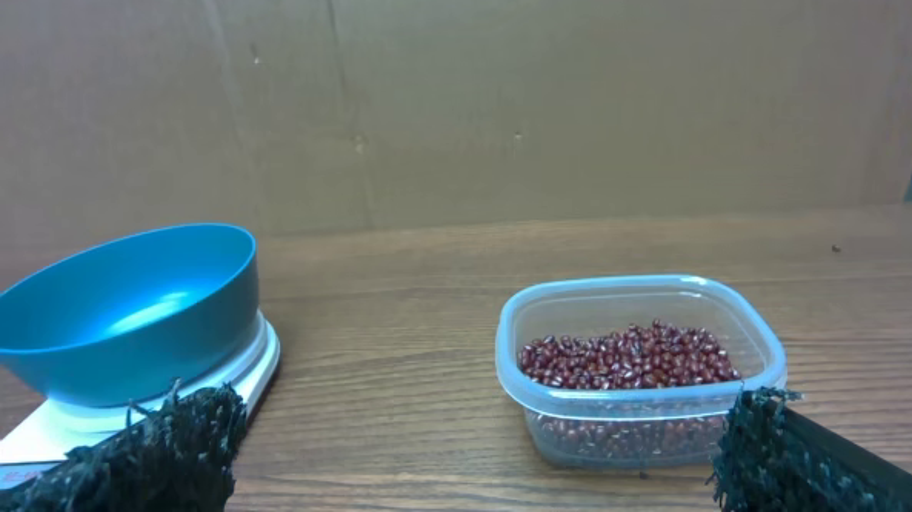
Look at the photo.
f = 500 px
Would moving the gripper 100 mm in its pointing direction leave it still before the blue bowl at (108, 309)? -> yep
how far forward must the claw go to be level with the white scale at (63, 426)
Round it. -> approx. 17 cm
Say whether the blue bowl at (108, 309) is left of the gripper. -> yep
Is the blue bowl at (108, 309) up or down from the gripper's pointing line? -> down
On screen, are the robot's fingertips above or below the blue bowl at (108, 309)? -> below
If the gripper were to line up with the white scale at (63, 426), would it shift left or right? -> left
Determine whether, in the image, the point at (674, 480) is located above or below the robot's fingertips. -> below
